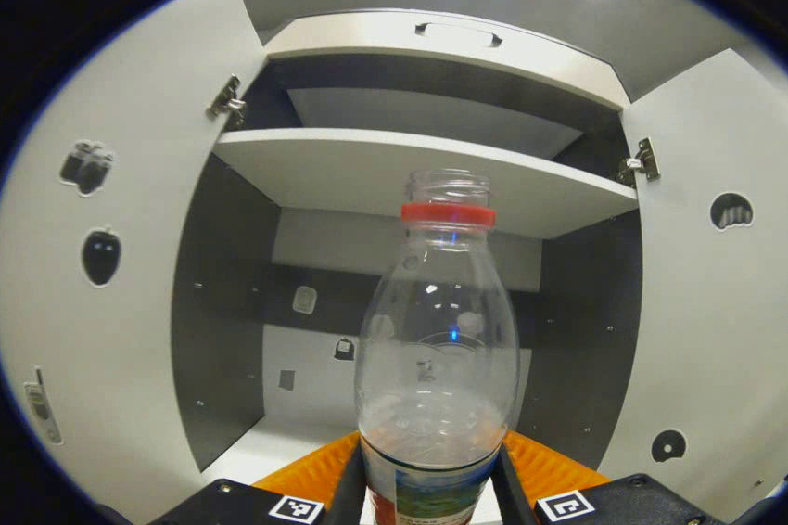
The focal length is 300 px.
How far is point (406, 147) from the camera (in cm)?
26.3
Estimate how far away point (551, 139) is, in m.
0.412
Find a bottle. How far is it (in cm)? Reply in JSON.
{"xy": [437, 353], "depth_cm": 8.9}
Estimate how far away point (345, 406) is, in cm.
48.5
